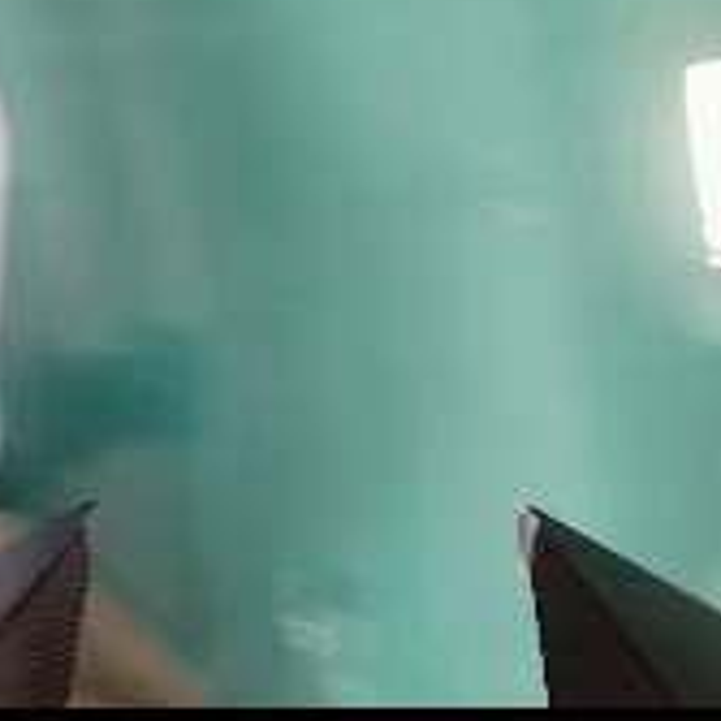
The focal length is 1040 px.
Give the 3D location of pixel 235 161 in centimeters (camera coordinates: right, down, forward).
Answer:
(-3.5, -5.6, 29.2)

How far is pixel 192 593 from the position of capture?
0.300m

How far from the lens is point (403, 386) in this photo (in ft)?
1.033

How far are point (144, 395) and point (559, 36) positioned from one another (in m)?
0.167

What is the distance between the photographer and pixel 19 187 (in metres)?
0.273

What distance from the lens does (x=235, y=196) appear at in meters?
0.292

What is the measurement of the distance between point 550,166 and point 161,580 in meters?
0.172

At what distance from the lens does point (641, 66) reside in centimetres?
33.4

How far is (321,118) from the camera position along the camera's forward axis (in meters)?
0.299

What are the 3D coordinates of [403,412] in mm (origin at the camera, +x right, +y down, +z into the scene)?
(13, 16, 315)

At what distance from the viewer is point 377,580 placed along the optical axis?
31.8 cm

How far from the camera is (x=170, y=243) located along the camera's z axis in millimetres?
287

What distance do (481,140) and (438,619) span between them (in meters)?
0.149

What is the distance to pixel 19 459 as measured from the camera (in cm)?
27.9

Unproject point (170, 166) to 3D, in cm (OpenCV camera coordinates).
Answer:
(-5.3, -5.4, 28.5)

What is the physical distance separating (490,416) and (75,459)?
12.6cm

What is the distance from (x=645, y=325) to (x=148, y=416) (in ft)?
0.533

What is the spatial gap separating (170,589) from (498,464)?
0.108 meters
